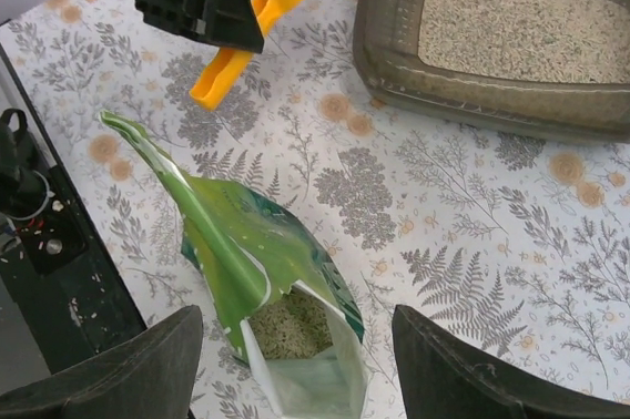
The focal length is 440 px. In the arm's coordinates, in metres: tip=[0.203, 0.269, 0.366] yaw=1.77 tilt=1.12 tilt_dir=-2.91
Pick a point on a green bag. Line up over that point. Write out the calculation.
Green bag: pixel (272, 276)
Going straight down, the gripper lands at: (322, 351)
Gap right in the picture ≈ -0.021 m
Gap up in the picture ≈ 0.032 m
Picture right, in the arm's axes = (cos(yaw), sin(yaw)) = (cos(1.77), sin(1.77)) = (-0.198, 0.980)
Picture up, in the arm's axes = (-sin(yaw), cos(yaw)) = (-0.980, -0.198)
Move = gap right * picture right + gap up * picture up = -0.021 * (-0.198, 0.980) + 0.032 * (-0.980, -0.198) = (-0.027, -0.027) m
New position = tip + move = (0.203, 0.269) + (-0.027, -0.027) = (0.176, 0.242) m
Length of the move = sqrt((-0.027)^2 + (-0.027)^2) = 0.038 m
Lined up already (within 0.02 m)? 0.038 >= 0.02, so no
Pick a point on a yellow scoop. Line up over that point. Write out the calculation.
Yellow scoop: pixel (272, 3)
Going straight down, the gripper lands at: (322, 351)
Gap right in the picture ≈ -0.037 m
Gap up in the picture ≈ 0.298 m
Picture right, in the arm's axes = (cos(yaw), sin(yaw)) = (cos(1.77), sin(1.77)) = (-0.198, 0.980)
Picture up, in the arm's axes = (-sin(yaw), cos(yaw)) = (-0.980, -0.198)
Move = gap right * picture right + gap up * picture up = -0.037 * (-0.198, 0.980) + 0.298 * (-0.980, -0.198) = (-0.285, -0.095) m
New position = tip + move = (0.203, 0.269) + (-0.285, -0.095) = (-0.082, 0.174) m
Length of the move = sqrt((-0.285)^2 + (-0.095)^2) = 0.300 m
Lined up already (within 0.02 m)? 0.300 >= 0.02, so no
